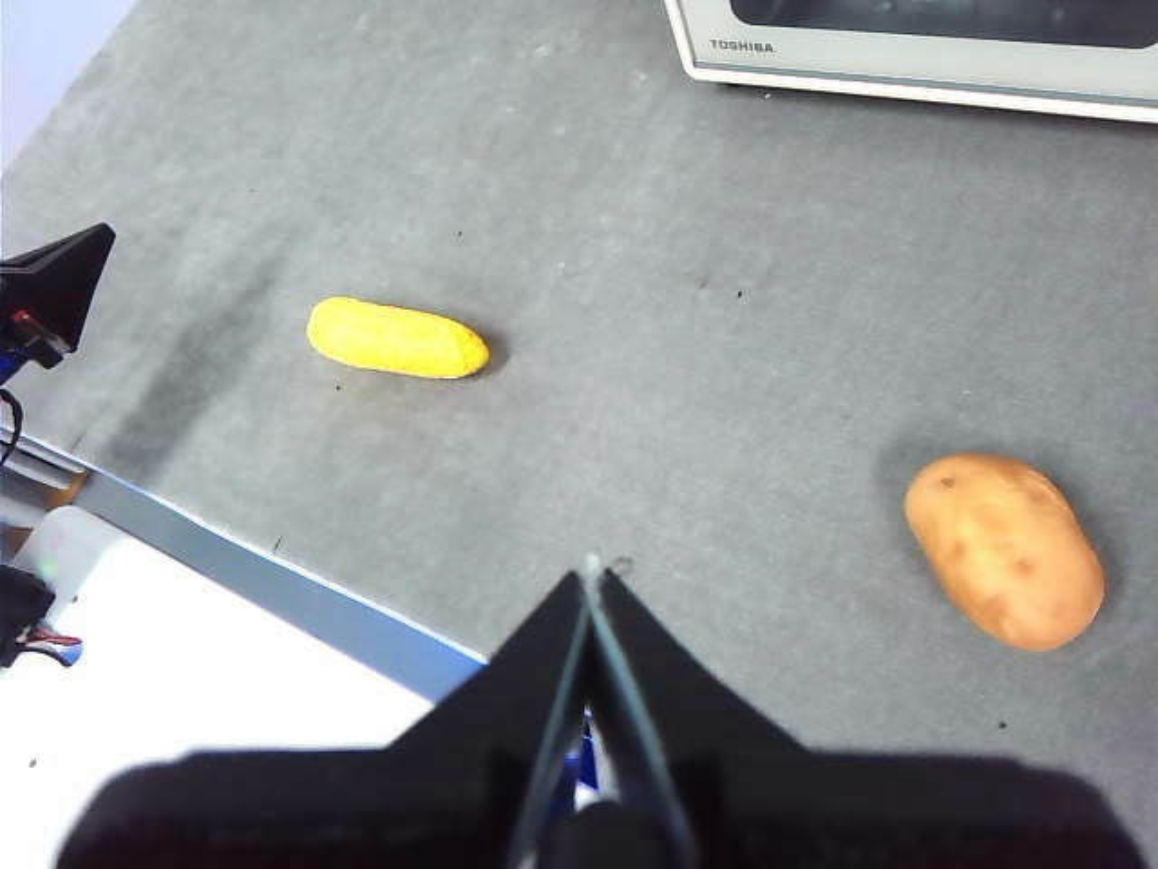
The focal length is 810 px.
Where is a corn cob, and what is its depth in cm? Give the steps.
Pixel: (397, 341)
Endpoints: (392, 373), (404, 307)
Span in the image = sqrt((404 - 392)^2 + (373 - 307)^2) = 67 px
Physical span ≈ 4.3 cm
Distance = focal length * physical span / span in the image = 810 * 4.3 / 67 = 52.0 cm
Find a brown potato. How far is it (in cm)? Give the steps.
Pixel: (1005, 549)
Endpoints: (954, 455), (1062, 645)
Span in the image = sqrt((1062 - 954)^2 + (645 - 455)^2) = 219 px
Physical span ≈ 8.9 cm
Distance = focal length * physical span / span in the image = 810 * 8.9 / 219 = 32.9 cm
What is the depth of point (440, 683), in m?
0.457
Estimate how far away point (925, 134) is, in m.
0.497
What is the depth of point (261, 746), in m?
0.470
